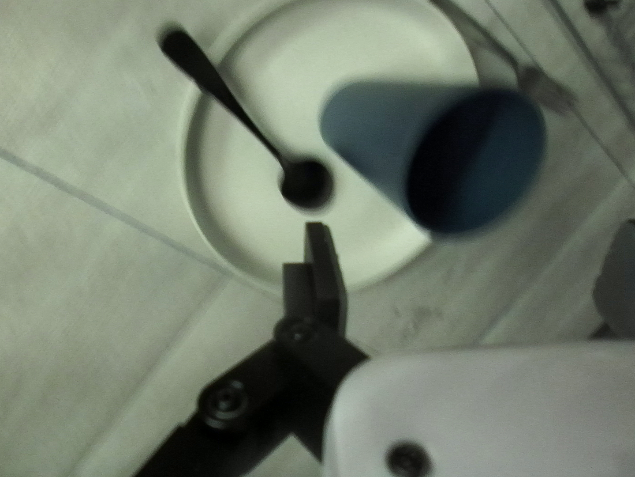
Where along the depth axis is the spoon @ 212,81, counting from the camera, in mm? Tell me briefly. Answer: 308 millimeters or so.
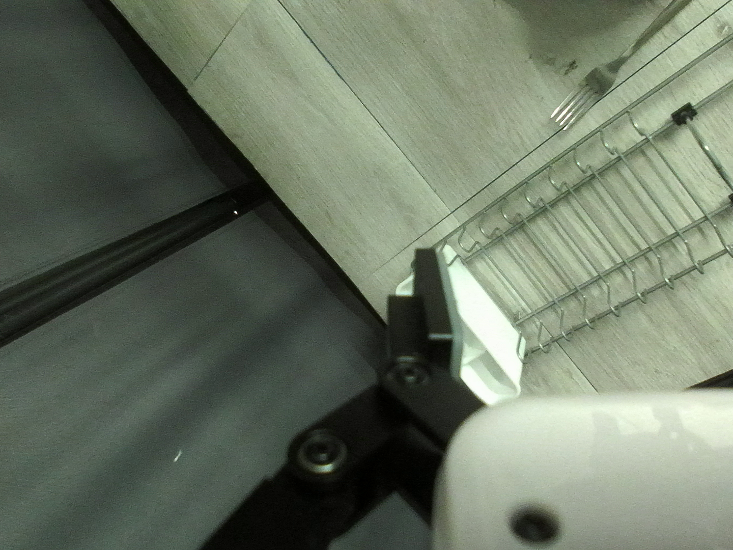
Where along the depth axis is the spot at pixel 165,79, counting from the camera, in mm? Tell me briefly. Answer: 701 millimeters or so.
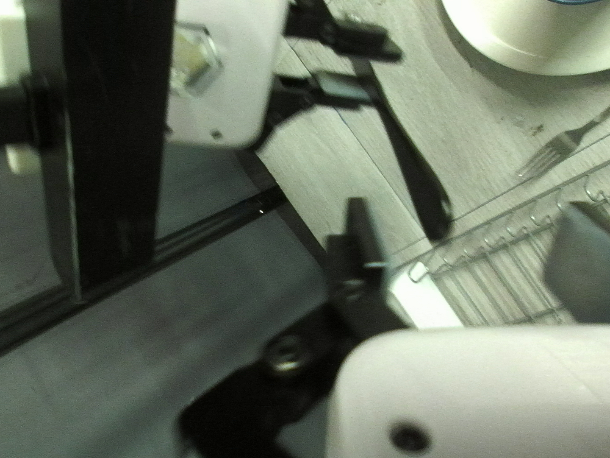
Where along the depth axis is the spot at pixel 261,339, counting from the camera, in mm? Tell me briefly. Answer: 633 millimeters or so.
